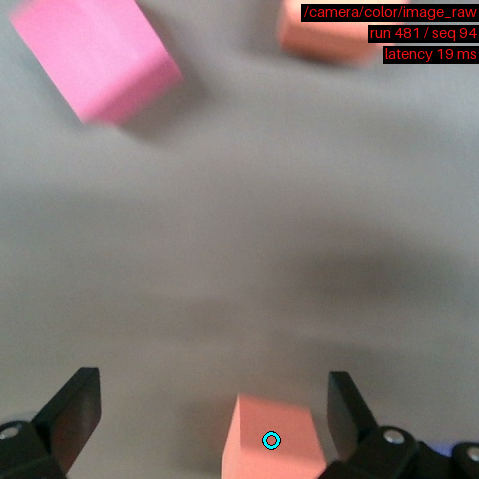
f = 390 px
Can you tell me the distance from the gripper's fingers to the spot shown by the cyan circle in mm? 131 millimeters
